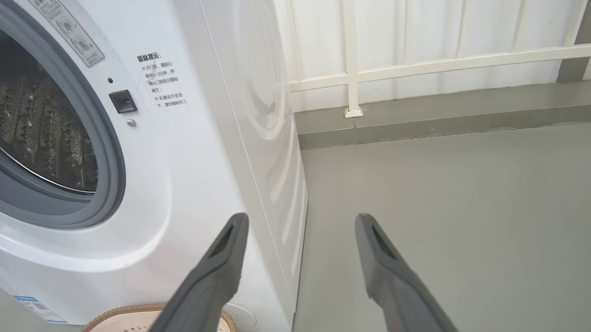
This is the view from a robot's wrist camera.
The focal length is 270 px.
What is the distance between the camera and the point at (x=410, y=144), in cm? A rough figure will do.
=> 105 centimetres
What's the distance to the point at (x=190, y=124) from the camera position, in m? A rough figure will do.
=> 0.28 metres
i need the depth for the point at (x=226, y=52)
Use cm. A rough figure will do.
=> 32 centimetres
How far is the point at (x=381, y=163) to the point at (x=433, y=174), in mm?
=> 175 millimetres
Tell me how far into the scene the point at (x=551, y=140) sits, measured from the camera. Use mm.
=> 899 millimetres
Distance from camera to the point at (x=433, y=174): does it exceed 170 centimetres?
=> no
